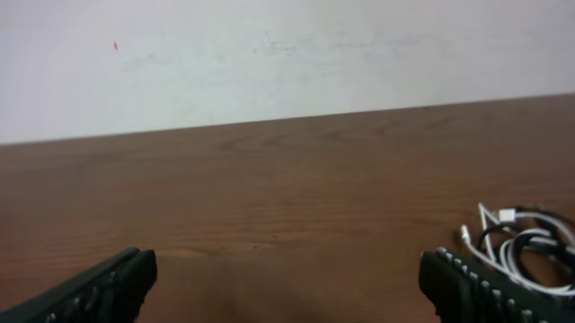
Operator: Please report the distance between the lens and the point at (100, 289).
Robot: Roughly 68 mm from the viewpoint.
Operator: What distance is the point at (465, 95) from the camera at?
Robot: That's 649 mm.
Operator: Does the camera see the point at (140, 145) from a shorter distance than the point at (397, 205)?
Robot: no
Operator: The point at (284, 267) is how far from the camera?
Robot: The camera is 294 mm from the point at (284, 267).
